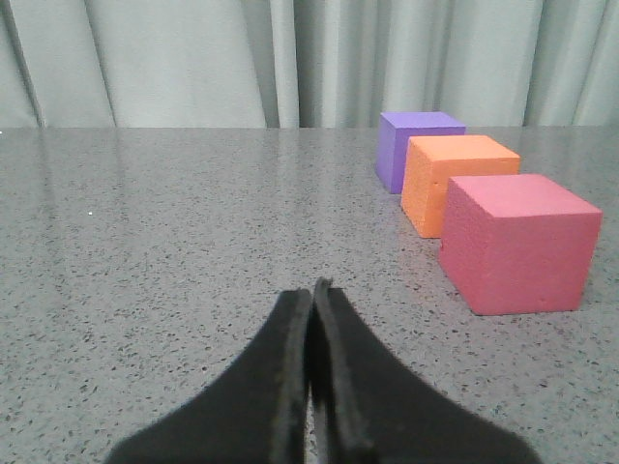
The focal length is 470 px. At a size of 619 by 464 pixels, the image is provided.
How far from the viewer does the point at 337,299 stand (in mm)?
113

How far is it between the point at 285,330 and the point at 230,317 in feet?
0.545

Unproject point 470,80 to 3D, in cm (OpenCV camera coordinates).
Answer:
(21.6, -17.5, 64.2)

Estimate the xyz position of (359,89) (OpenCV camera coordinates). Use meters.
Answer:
(0.068, -0.169, 0.662)

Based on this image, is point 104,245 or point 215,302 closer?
point 215,302

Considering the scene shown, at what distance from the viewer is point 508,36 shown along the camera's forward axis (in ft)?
2.005

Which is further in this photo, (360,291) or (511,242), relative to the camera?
(360,291)

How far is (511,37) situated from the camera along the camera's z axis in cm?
61.1

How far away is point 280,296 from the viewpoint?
11.5 cm

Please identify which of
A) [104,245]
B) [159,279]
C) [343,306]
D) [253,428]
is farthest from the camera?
[104,245]

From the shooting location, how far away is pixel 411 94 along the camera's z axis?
638 mm

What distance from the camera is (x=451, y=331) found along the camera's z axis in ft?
0.802

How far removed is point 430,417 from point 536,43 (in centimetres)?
67.5

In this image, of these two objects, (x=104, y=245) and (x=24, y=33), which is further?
(x=24, y=33)

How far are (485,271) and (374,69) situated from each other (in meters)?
0.464

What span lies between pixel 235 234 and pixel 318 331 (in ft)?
0.820

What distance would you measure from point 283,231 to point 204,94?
33.8cm

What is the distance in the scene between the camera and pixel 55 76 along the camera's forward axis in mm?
593

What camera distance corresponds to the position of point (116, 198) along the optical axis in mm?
406

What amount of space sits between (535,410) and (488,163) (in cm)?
16.9

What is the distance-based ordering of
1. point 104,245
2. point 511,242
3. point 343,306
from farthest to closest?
point 104,245
point 511,242
point 343,306

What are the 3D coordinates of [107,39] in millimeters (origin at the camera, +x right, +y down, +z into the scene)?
(-252, -213, 595)

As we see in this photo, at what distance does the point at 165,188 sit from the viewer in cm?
42.8
